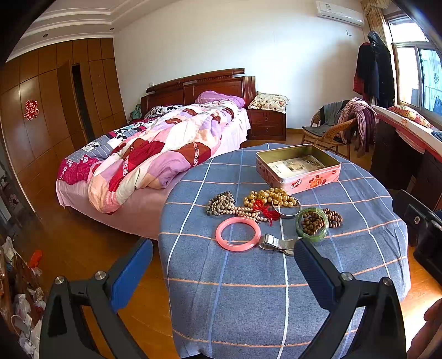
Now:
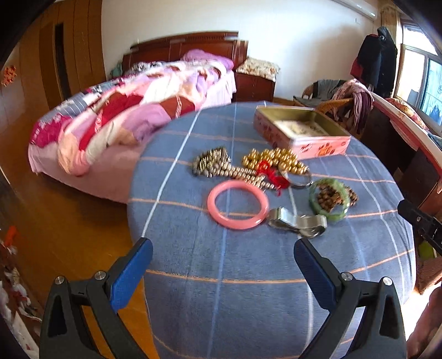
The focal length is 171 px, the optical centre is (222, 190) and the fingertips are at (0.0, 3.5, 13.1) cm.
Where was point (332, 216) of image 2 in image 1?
[312, 237]
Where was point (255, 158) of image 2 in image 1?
[254, 198]
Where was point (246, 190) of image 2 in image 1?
[245, 224]
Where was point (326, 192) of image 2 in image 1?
[309, 219]
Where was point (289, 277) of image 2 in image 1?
[271, 283]
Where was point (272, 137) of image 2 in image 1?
[269, 179]
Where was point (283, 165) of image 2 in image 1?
[276, 201]
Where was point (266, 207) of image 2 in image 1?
[258, 235]
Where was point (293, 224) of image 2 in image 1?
[277, 246]
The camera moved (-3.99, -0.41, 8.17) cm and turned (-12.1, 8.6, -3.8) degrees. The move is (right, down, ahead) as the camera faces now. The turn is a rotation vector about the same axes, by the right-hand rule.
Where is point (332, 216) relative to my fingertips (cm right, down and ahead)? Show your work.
Match in image 1: (312, 237)
Lens distortion: too large to triangulate
Depth by eye ≈ 18.9 cm
Right of the camera ≈ 14.4 cm
Down from the camera ≈ 3.4 cm
Offset = (right, down, depth) − fingertips = (14.4, 3.4, 18.9) − (0.0, 3.5, 13.1) = (14.4, -0.1, 5.8) cm
If I closed now, would that point be between the fingertips? no
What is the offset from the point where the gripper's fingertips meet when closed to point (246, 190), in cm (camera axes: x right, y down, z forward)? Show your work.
Match in image 1: (245, 224)
Lens distortion: small
Corrected for the turn = (245, 224) rotated by (12.1, -8.6, 3.8) degrees = (218, 188)
Shift in x = 218 − 246 = -28 px
Pixels from centre = 218 − 222 = -4 px
Depth = (focal length × move right − pixels from centre × move ahead) ÷ shift = (171 × (-3.99) − (-4) × 8.17) ÷ (-28) = (-682.29 − (-32.68)) ÷ (-28) = -649.61 ÷ (-28) = 23.2 cm
Right of the camera = (x − centre x) × depth ÷ focal length = (246 − 222) × 23.2 ÷ 171 = 3.3 cm
Down from the camera = (y − centre y) × depth ÷ focal length = (190 − 190) × 23.2 ÷ 171 = 0.0 cm
Offset = (right, down, depth) − fingertips = (3.3, 0.0, 23.2) − (0.0, 3.5, 13.1) = (3.3, -3.5, 10.1) cm
If I closed now, would that point be between the fingertips? no
